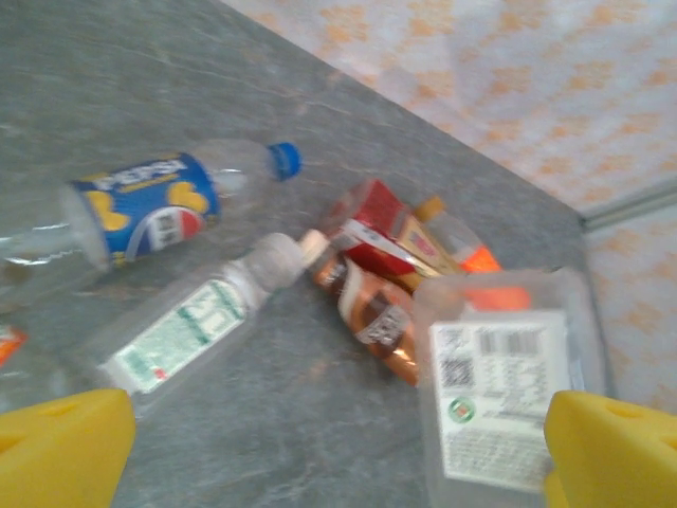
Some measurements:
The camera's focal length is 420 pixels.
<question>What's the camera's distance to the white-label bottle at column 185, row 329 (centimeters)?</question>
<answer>23.5 cm.</answer>
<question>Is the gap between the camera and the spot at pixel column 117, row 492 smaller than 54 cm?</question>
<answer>Yes.</answer>
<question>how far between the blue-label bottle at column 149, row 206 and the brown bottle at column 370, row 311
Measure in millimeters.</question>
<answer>Roughly 179 mm in a straight line.</answer>
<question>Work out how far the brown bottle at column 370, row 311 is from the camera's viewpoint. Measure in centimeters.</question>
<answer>Looks like 33.2 cm.</answer>
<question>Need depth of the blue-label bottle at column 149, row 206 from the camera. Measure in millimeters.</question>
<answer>That's 247 mm.</answer>
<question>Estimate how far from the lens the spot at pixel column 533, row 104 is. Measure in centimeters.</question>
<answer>55.3 cm.</answer>
